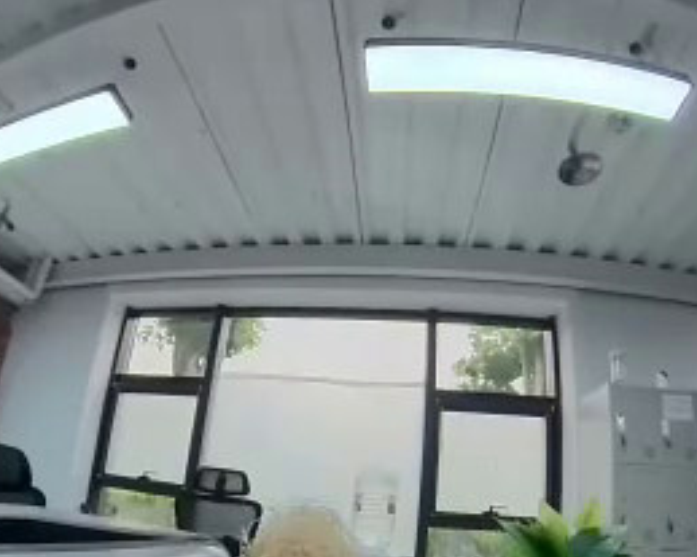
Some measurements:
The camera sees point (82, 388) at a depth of 2.68 metres.
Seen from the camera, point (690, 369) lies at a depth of 2.44 metres.
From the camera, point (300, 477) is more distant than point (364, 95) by 0.54 metres.
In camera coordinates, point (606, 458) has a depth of 1.87 metres.
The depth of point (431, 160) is 2.28 metres.
